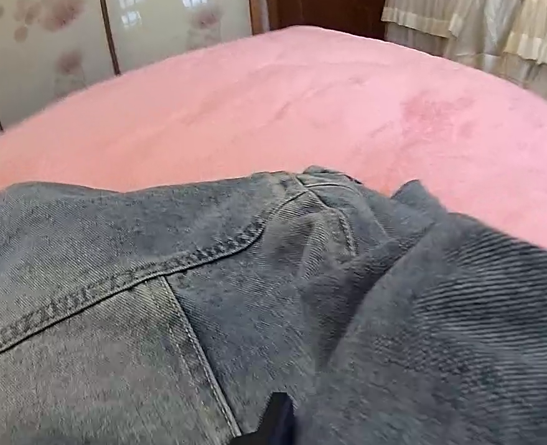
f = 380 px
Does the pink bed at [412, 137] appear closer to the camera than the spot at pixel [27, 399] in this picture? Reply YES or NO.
NO.

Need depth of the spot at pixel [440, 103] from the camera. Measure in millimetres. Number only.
433

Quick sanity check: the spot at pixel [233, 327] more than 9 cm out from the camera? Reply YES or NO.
YES.

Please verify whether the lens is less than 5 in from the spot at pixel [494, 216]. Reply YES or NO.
NO.

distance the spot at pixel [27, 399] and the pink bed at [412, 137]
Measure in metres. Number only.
0.372

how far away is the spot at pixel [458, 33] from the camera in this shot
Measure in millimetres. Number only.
1106

